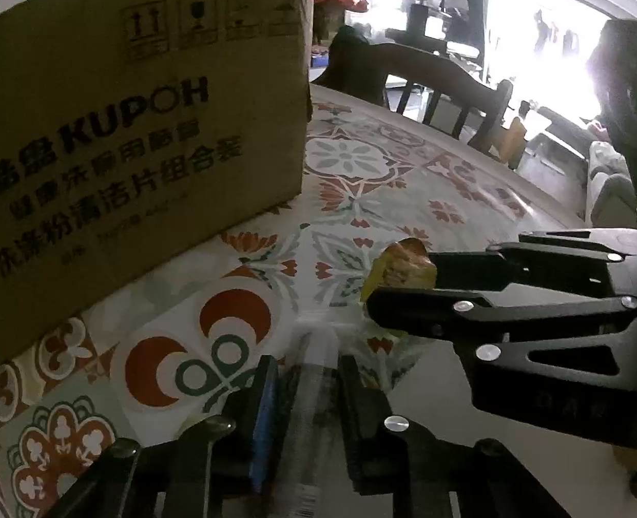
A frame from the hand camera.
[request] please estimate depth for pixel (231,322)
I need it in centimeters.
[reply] ~14.0 cm
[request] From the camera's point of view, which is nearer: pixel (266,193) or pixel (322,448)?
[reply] Pixel (322,448)
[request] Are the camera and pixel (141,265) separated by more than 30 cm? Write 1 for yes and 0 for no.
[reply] 0
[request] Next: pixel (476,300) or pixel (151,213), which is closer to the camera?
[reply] Pixel (476,300)
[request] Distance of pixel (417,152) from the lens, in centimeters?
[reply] ~28.1 cm
